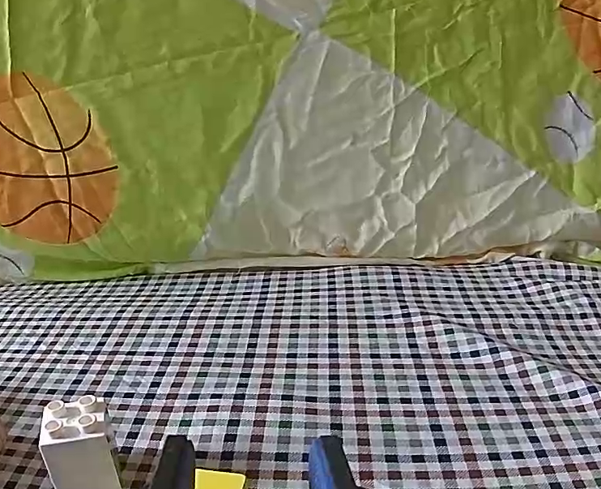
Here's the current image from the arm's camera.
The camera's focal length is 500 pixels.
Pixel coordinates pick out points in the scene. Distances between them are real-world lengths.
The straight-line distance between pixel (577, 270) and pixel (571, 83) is 0.17 metres.
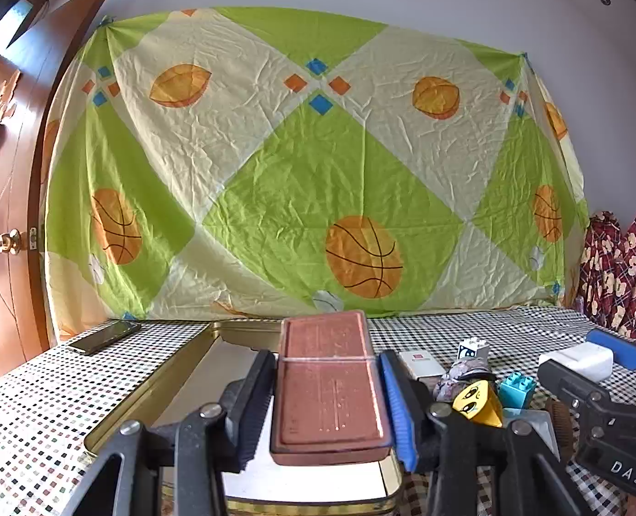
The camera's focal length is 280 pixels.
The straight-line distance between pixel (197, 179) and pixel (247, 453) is 0.51 metres.
